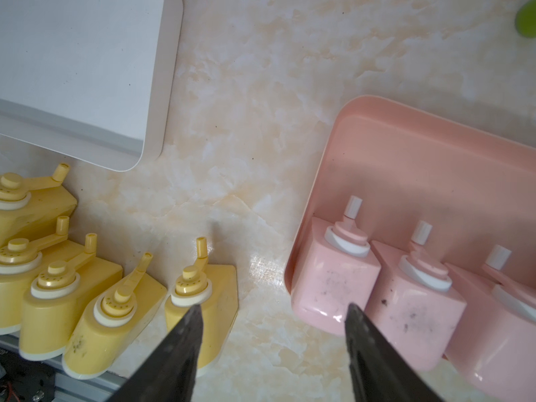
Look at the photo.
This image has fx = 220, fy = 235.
**If the end effector wanted to touch the pink tray at (447, 156), how should it shift along each of its own axes, in mm?**
Using the gripper's own axes, the move from the fingertips to the pink tray at (447, 156) is 165 millimeters to the right, 20 millimeters up and 146 millimeters forward.

